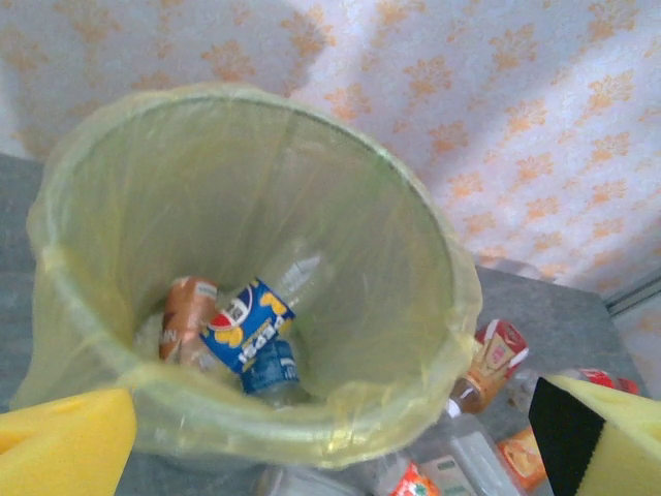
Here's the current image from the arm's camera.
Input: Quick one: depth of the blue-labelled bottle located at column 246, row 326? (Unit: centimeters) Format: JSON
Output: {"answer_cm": 36.8}
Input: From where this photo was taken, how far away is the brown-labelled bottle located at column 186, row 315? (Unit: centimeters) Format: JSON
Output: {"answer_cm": 42.5}
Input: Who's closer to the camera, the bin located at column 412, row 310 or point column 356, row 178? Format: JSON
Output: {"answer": "bin located at column 412, row 310"}
